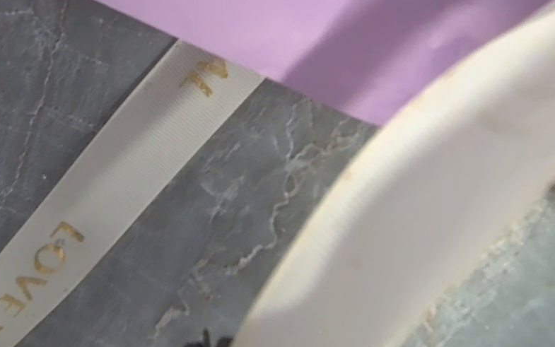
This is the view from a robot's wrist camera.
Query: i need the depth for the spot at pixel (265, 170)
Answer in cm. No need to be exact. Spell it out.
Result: fourteen centimetres
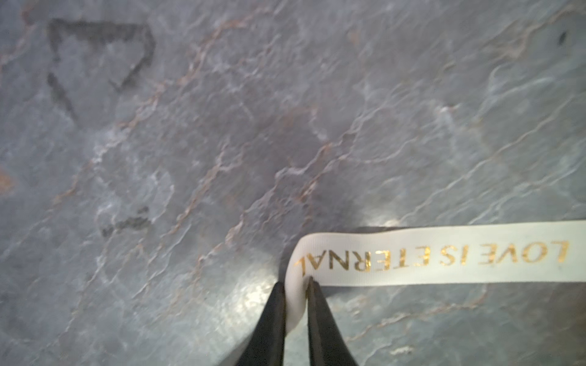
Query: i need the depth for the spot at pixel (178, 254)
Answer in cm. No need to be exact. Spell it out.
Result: ten centimetres
